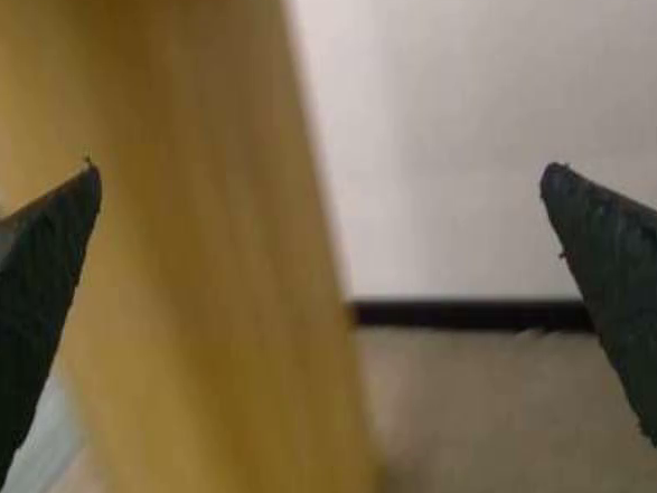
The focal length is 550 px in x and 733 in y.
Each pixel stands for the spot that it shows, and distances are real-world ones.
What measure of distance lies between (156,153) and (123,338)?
4.13 inches

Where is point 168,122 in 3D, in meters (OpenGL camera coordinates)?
(-0.125, 0.073, -0.415)

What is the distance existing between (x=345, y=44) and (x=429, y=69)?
132mm

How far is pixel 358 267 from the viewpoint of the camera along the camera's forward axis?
3.286 feet

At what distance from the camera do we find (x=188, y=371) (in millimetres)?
440

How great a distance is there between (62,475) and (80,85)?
83.1 centimetres

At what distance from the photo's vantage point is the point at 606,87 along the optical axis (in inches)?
29.90

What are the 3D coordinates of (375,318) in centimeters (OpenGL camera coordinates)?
(8.6, -9.7, -103.7)

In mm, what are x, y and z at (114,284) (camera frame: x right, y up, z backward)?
(-147, -19, -368)

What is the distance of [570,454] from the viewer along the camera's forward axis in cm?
77.6

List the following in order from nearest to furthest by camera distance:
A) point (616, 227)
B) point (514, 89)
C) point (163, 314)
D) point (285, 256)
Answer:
point (616, 227) < point (163, 314) < point (285, 256) < point (514, 89)

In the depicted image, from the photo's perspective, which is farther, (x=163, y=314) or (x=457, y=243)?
(x=457, y=243)

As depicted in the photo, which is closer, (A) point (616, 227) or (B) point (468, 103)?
(A) point (616, 227)

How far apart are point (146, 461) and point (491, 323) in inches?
27.49

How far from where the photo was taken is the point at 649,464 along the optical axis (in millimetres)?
736

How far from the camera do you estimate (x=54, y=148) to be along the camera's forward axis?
323 millimetres

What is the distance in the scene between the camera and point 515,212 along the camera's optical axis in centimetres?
86.9

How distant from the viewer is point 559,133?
80.2 cm

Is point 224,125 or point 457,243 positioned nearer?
point 224,125

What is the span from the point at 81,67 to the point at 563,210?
0.314 metres

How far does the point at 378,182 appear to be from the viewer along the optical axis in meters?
0.920

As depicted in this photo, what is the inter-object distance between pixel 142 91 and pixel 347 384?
475mm

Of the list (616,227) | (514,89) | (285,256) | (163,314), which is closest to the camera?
(616,227)
